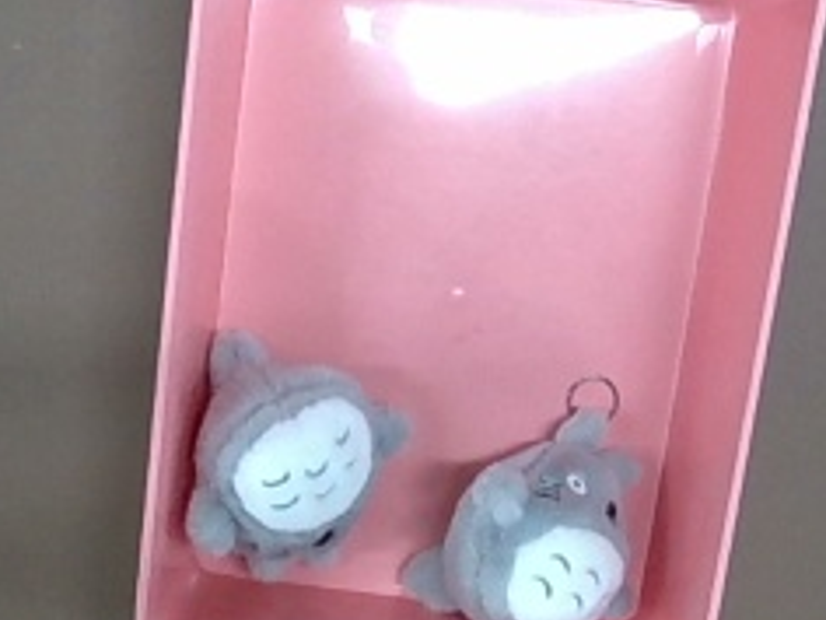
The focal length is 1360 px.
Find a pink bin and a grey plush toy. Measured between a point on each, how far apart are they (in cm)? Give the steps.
Pink bin: at (495, 141), depth ≈ 62.1 cm
Grey plush toy: at (295, 439), depth ≈ 58.8 cm
Gap across the image ≈ 16.2 cm
Depth gap = 62.1 − 58.8 = 3.3 cm
Total distance = √(gap across the image² + depth gap²) = √(16.2² + 3.3²) = 16.5 cm
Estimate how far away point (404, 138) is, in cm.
62.3
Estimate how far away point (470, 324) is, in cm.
64.1
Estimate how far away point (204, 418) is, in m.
0.630
